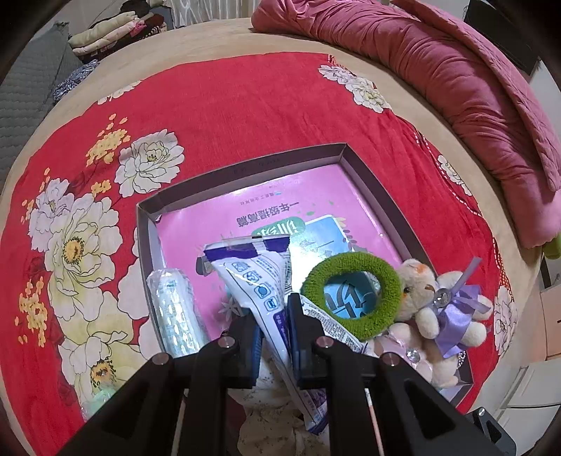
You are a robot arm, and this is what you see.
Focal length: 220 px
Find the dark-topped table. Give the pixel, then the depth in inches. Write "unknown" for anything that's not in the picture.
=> unknown
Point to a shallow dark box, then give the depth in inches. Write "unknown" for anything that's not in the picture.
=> <245, 165>, 7.4 inches
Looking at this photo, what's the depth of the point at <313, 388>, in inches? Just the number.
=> 2.5
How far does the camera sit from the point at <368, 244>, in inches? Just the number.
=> 7.6
